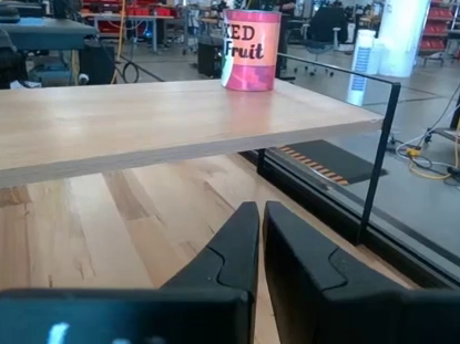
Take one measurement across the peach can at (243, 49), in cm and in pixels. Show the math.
Actual span ~ 6.4 cm
Edge pixels: (222, 48), (277, 52)
Span in the image = sqrt((277 - 222)**2 + (52 - 48)**2) = 55 px
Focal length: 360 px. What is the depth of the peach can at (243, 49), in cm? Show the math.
Depth = focal length * actual span / span in the image = 360 * 6.4 / 55 = 41.9 cm
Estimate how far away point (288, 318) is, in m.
0.07
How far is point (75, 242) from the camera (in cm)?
39.8
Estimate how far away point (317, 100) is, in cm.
39.6
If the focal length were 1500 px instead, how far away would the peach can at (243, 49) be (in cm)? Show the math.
Depth = focal length * actual span / span in the image = 1500 * 6.4 / 55 = 174.5 cm
